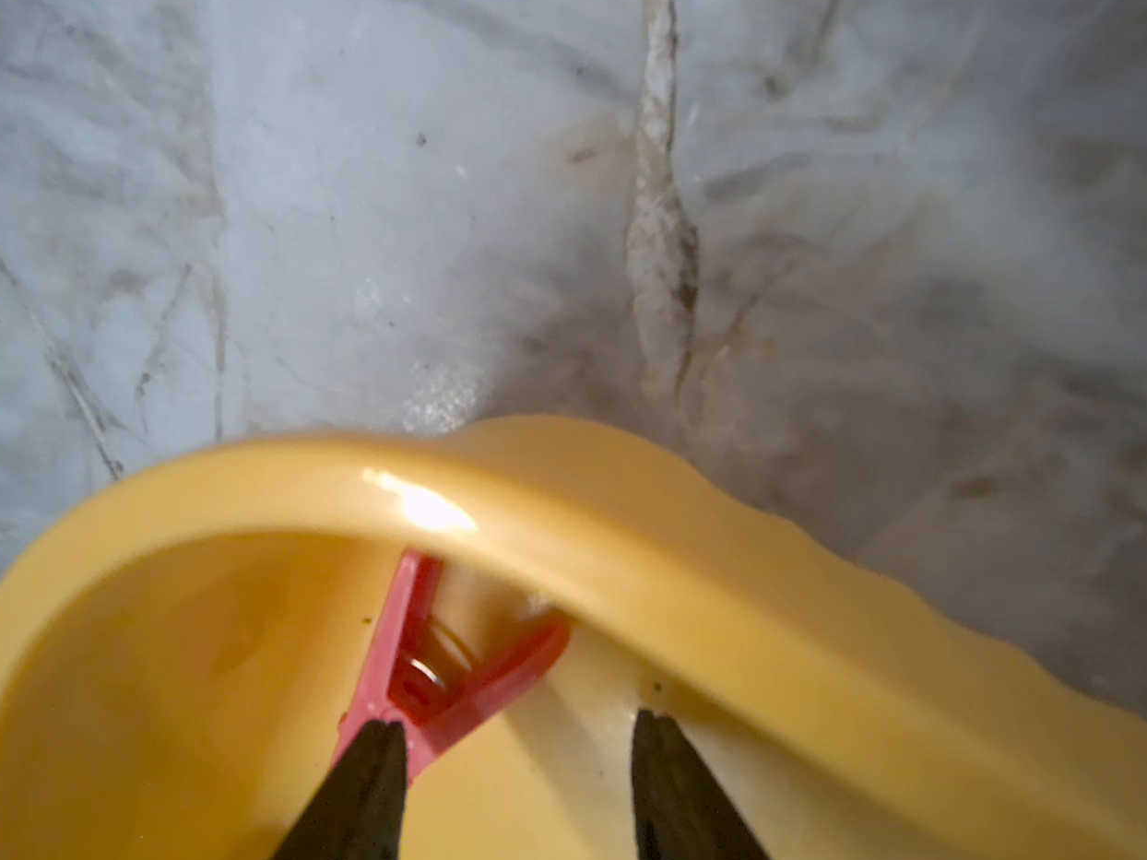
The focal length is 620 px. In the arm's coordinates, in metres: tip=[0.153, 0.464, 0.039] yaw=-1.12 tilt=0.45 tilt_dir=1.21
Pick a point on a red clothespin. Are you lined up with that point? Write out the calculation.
Red clothespin: pixel (401, 693)
Going straight down, the gripper lands at: (553, 692)
Offset right in the picture ≈ -0.024 m
Offset up in the picture ≈ 0.001 m
Picture right, in the arm's axes = (cos(yaw), sin(yaw)) = (cos(-1.12), sin(-1.12)) = (0.436, -0.900)
Picture up, in the arm's axes = (-sin(yaw), cos(yaw)) = (0.900, 0.436)
Move = offset right × picture right + offset up × picture up = -0.024 × (0.436, -0.900) + 0.001 × (0.900, 0.436) = (-0.010, 0.022) m
New position = tip + move = (0.153, 0.464) + (-0.010, 0.022) = (0.143, 0.486) m
Distance to move = √((-0.010)² + 0.022²) = 0.024 m
Lined up (within 0.02 m)? 0.024 ≥ 0.02, so no
